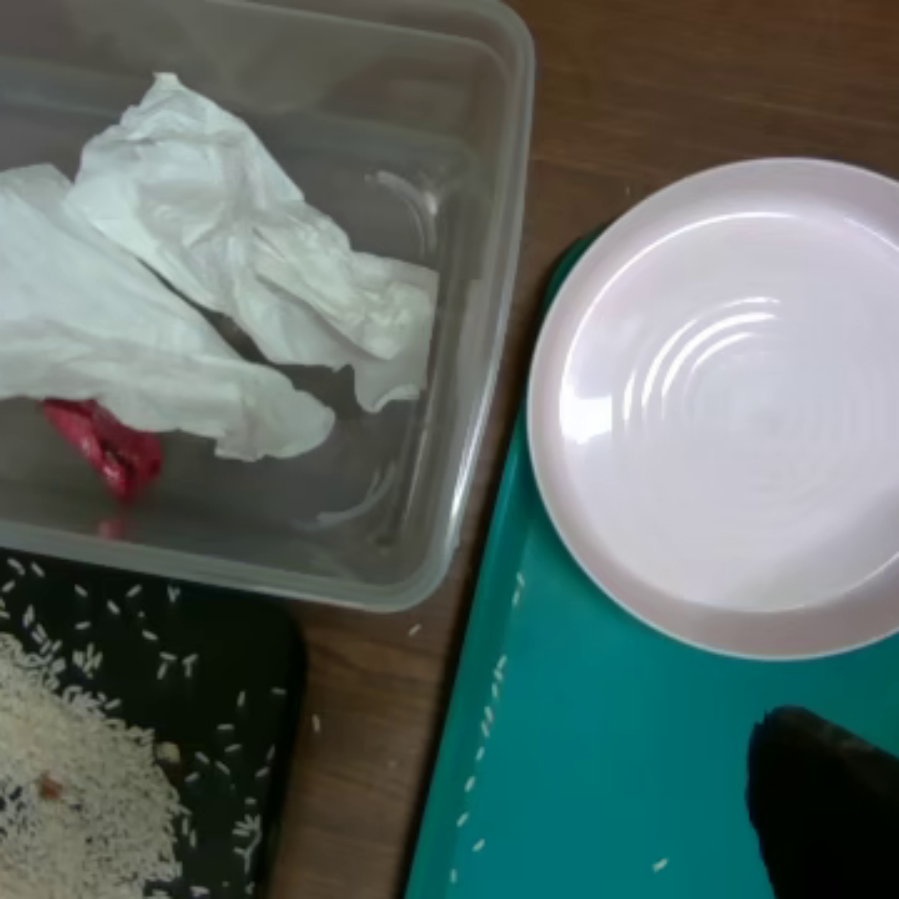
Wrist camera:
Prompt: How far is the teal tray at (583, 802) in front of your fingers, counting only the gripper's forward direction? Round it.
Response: approx. 16 centimeters

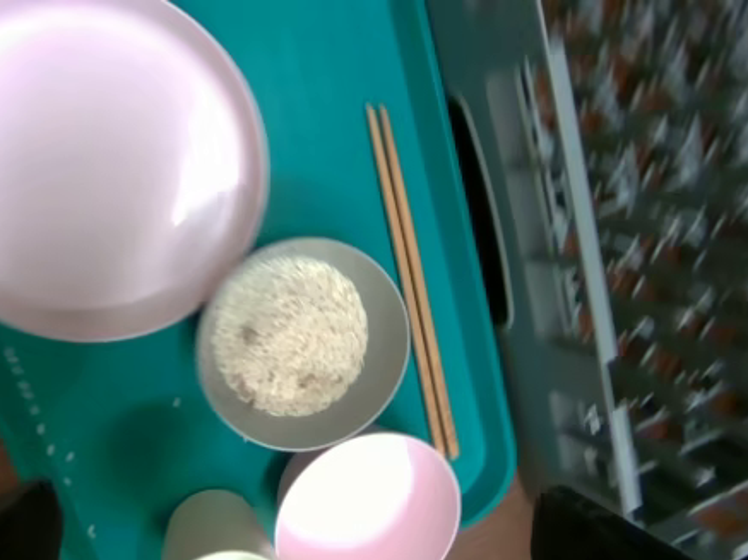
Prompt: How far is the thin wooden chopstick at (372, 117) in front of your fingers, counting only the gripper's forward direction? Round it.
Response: approx. 28 centimeters

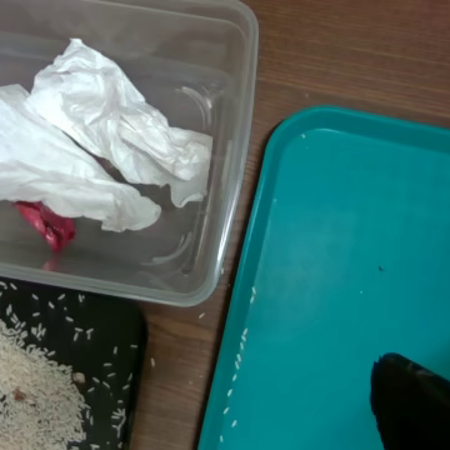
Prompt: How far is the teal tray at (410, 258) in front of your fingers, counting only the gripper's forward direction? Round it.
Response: approx. 21 centimeters

